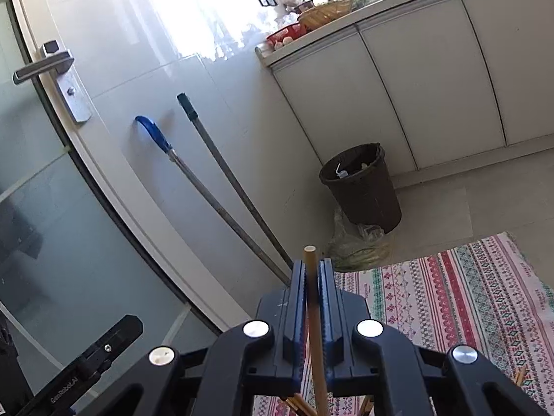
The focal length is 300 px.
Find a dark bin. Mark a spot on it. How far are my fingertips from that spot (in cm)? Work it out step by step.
Where the fingertips would meet: at (316, 278), depth ≈ 12.9 cm
Dark bin: at (366, 197), depth ≈ 105.3 cm
Ahead = object depth - fingertip depth = 105.3 - 12.9 = 92.4 cm
Right of the fingertips ≈ 18.4 cm
Down from the fingertips ≈ -2.9 cm
Distance = √(ahead² + right² + down²) = √(92.4² + 18.4² + (-2.9)²) = 94.3 cm
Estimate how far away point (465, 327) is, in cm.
40.8
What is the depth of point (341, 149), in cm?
129.0
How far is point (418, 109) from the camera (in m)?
1.082
